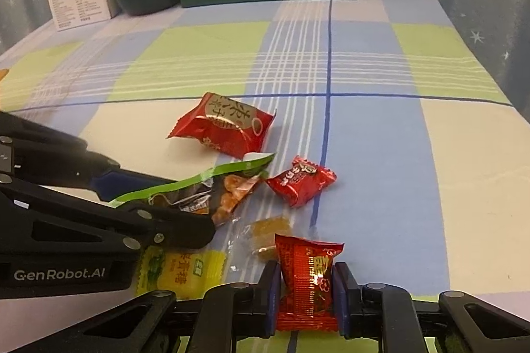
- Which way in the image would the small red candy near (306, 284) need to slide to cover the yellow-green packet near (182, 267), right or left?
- left
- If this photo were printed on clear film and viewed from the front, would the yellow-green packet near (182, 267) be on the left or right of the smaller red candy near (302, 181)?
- left
